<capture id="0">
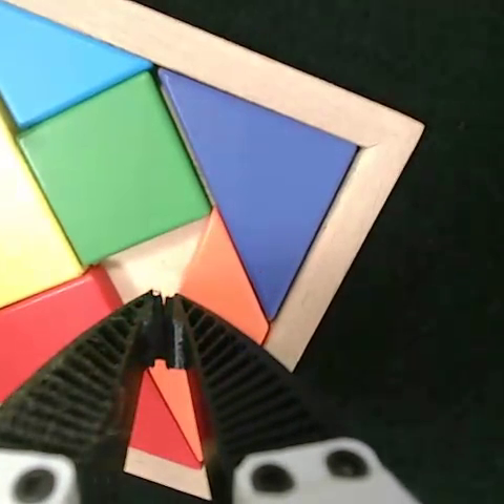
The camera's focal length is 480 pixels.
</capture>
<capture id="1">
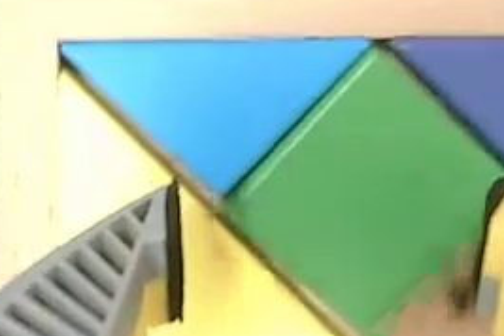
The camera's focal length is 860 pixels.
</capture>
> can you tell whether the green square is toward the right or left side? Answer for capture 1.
right
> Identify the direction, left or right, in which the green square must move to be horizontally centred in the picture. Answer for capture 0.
right
